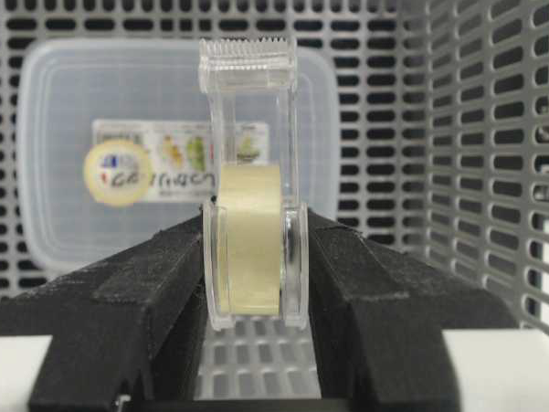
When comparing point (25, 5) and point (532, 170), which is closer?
point (532, 170)

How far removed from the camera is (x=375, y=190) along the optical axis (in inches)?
18.93

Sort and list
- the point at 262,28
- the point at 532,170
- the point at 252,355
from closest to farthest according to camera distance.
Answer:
the point at 532,170
the point at 252,355
the point at 262,28

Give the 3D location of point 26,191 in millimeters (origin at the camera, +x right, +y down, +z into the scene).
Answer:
(-159, -9, 371)

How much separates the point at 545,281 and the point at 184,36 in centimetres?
35.4

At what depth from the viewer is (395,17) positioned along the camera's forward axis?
467 mm

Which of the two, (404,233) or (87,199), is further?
(404,233)

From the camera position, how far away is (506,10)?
0.379 metres

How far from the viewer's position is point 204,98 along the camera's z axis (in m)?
0.380

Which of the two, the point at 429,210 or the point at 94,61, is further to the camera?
the point at 429,210

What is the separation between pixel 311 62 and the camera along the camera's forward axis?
0.385 metres

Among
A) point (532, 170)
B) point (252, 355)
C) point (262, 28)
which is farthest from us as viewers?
point (262, 28)

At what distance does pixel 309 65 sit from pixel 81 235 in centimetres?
18.7

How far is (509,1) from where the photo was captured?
14.86 inches

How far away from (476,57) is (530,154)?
8.3 centimetres

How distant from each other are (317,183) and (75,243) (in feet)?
0.541

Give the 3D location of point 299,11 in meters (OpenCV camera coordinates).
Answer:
(0.020, -0.156, 0.465)

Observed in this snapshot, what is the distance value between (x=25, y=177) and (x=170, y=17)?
0.171m

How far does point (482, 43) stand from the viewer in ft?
1.259

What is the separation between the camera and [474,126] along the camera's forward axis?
1.295ft

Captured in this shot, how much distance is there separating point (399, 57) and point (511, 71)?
0.125m

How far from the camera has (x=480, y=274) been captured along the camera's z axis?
0.402m

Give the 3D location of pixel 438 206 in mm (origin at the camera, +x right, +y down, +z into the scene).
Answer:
(125, 0, 446)
